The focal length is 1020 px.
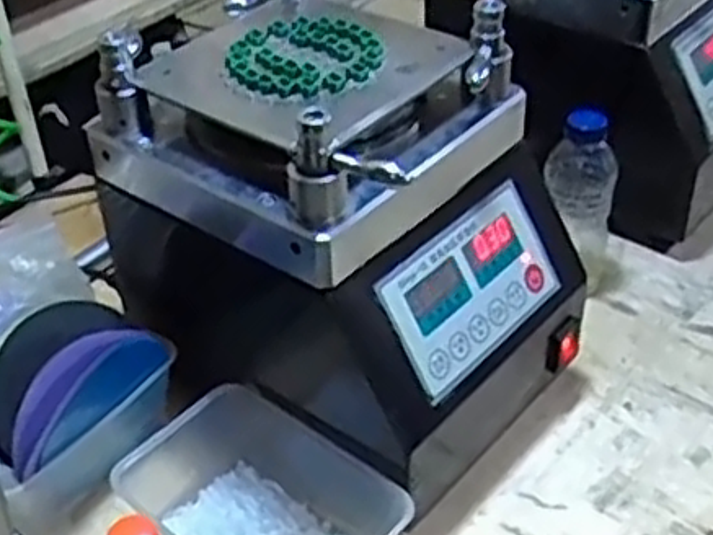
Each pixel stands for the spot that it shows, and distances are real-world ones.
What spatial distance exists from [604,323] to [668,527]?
20.5 centimetres

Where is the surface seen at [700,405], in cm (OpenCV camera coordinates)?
(26.0, 10.4, 79.8)

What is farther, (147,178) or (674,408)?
(674,408)

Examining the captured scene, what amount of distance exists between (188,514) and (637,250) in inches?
18.89

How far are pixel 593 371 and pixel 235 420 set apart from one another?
0.960 feet

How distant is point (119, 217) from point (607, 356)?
1.324ft

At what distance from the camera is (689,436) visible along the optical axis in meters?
0.776

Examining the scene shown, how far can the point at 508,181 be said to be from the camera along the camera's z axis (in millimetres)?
709

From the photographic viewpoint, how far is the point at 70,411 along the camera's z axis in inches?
26.49

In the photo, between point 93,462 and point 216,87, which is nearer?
point 216,87

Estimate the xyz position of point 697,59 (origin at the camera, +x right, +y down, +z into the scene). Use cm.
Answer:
(28.7, -17.6, 88.0)

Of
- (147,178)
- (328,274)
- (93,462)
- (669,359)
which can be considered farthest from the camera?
(669,359)

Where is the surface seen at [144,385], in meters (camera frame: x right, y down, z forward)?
(-0.153, 0.085, 0.732)

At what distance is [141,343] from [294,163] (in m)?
0.202

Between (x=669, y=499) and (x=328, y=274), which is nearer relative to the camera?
(x=328, y=274)

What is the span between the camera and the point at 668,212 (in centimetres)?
92.5

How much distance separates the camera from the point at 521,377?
2.470 feet

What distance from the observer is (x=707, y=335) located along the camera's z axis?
860 millimetres

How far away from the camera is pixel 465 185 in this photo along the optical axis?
702mm

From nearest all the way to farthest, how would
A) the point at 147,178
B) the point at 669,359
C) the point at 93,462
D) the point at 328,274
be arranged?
the point at 328,274 < the point at 147,178 < the point at 93,462 < the point at 669,359

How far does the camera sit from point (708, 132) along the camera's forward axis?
884 millimetres

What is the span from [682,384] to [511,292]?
199mm

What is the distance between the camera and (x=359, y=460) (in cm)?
66.2
